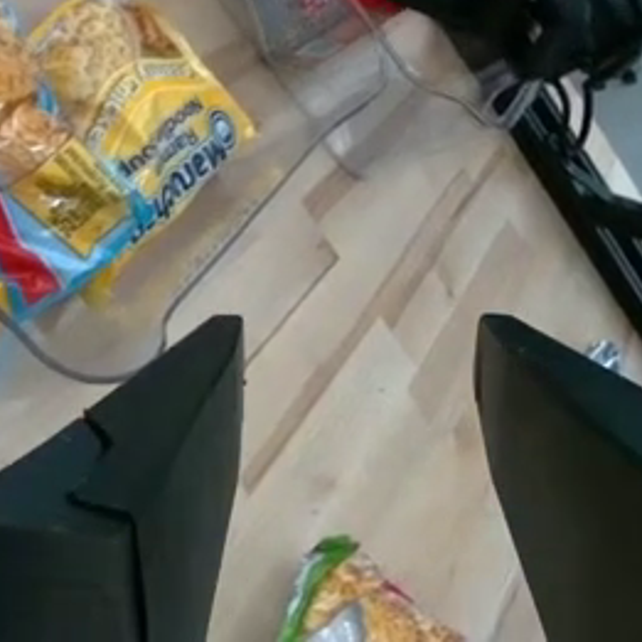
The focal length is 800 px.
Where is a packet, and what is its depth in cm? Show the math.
Position in the image: (153, 114)
Endpoints: (54, 13), (198, 187)
Size in the image = sqrt((198 - 54)**2 + (187 - 13)**2) = 226 px
Real size ~ 10.2 cm
Distance from the camera = focal length * real size / size in the image = 800 * 10.2 / 226 = 36.1 cm
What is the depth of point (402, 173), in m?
0.567
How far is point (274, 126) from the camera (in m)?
0.489
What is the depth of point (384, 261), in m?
0.517
